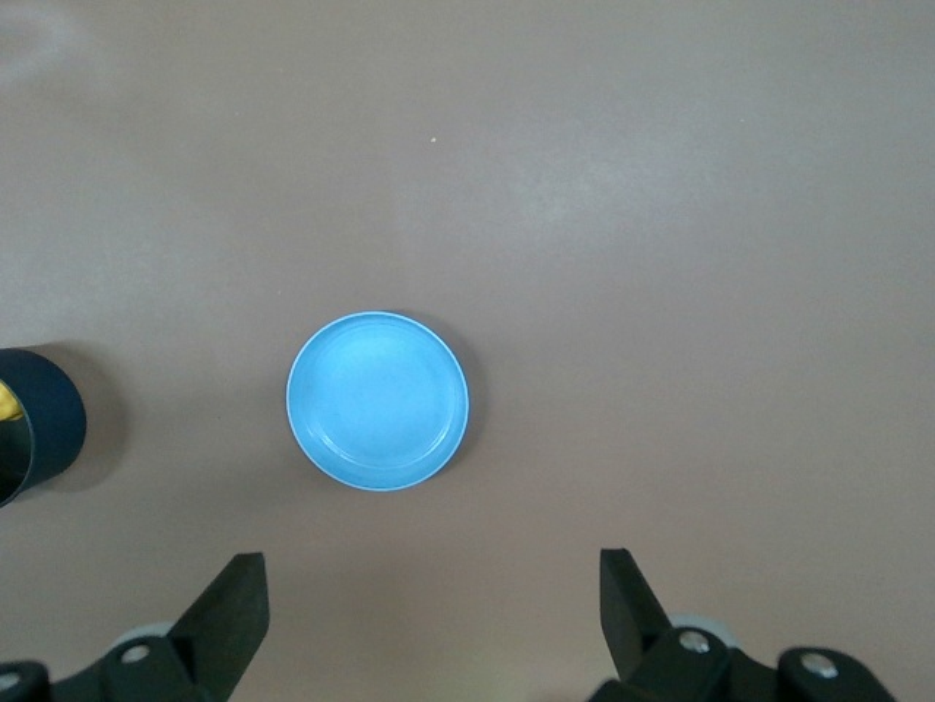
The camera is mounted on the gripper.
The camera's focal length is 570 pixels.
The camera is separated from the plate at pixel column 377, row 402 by 62 cm.
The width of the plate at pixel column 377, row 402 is 20 cm.
